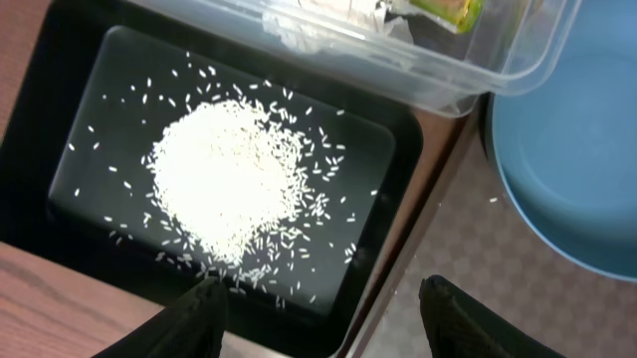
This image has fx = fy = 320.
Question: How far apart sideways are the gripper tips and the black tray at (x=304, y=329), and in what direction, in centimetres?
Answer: Left 1.3 cm

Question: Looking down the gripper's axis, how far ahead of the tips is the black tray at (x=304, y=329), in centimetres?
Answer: 10.7 cm

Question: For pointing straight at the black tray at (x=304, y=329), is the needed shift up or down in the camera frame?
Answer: Down

